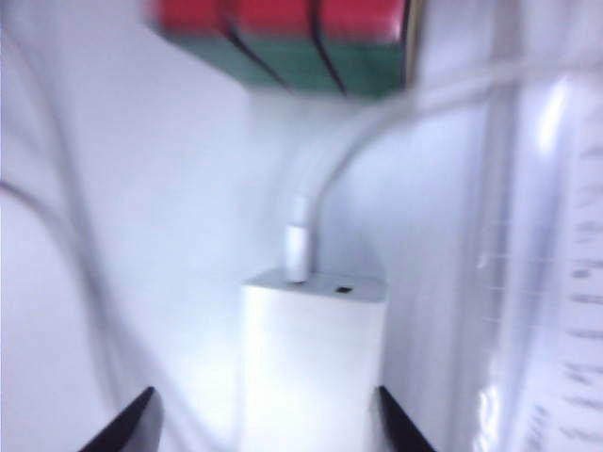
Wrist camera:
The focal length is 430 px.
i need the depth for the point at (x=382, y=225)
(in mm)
approx. 150 mm

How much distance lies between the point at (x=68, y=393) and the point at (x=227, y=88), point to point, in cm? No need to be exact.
approx. 15 cm

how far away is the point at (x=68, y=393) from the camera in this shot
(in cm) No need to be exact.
approx. 19 cm

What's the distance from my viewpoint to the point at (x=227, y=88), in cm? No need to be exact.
approx. 16 cm

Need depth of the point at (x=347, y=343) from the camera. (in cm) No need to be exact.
approx. 13 cm

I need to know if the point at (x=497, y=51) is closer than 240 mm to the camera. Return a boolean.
true

